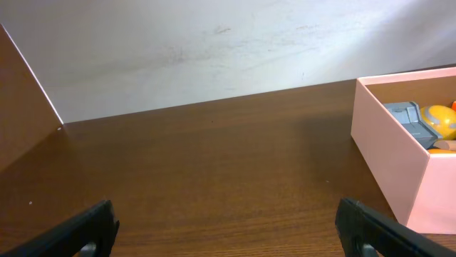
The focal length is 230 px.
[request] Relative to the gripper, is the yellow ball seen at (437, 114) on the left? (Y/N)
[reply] N
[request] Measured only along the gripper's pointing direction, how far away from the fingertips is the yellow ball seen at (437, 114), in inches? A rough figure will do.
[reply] 9 in
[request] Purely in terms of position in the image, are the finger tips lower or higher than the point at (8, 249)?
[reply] Higher
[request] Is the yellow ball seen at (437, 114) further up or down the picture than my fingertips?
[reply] Up
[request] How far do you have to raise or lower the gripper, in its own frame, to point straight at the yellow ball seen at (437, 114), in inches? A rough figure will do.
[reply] Down: 2 in
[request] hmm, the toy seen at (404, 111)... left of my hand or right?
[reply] Right
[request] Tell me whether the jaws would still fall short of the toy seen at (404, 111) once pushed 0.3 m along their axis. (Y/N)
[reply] N
